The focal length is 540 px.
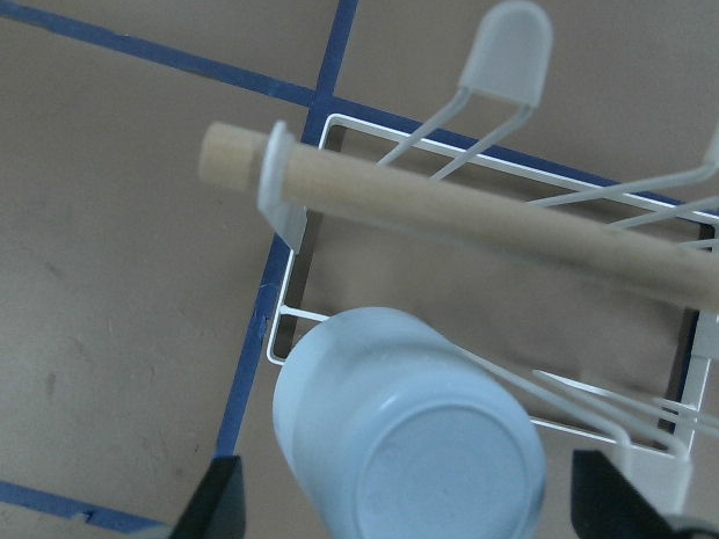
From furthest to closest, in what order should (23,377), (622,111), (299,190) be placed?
(622,111) → (23,377) → (299,190)

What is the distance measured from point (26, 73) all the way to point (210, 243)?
0.13m

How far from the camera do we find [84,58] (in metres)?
0.28

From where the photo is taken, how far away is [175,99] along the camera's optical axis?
0.28m

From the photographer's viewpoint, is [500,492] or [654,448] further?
[654,448]

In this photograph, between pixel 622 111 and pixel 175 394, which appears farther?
pixel 622 111

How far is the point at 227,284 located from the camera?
0.926 ft

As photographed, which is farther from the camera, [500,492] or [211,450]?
[211,450]

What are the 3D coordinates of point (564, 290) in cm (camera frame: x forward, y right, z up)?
(29.3, 11.1, -1.1)

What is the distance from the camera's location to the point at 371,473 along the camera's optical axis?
4.90 inches

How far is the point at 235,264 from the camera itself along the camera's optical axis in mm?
283

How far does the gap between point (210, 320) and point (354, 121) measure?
5.07 inches

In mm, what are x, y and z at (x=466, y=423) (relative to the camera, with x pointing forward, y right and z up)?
(129, 26, -37)

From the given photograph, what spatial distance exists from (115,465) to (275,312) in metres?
0.11

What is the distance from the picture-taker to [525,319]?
291 millimetres

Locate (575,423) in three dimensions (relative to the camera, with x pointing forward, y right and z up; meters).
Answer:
(0.290, 0.117, -0.083)

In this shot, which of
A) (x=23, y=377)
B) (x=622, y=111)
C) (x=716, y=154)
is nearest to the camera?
(x=716, y=154)

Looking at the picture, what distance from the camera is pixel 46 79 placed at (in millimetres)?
281

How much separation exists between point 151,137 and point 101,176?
0.107 feet

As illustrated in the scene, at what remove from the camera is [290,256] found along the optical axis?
28.4 centimetres

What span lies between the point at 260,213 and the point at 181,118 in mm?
65

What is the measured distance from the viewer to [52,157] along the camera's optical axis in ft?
0.92

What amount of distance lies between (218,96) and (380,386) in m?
0.21
